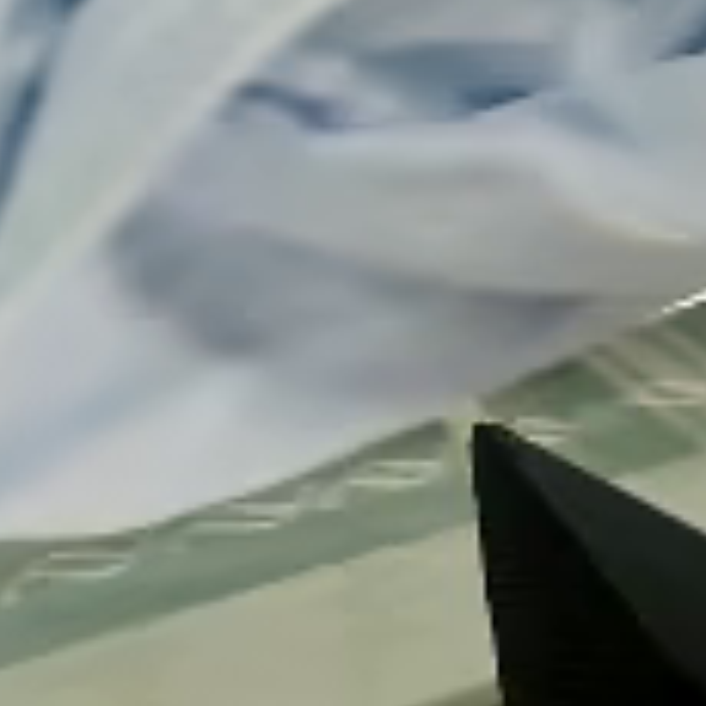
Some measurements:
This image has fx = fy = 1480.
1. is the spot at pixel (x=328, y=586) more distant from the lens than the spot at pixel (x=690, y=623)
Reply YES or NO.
YES
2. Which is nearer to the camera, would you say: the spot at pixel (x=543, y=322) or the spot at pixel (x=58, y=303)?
The nearer one is the spot at pixel (x=58, y=303).
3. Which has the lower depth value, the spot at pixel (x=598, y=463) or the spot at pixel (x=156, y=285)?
The spot at pixel (x=156, y=285), by the look of it.
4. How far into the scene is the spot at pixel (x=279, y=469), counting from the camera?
The depth is 29.8 centimeters.
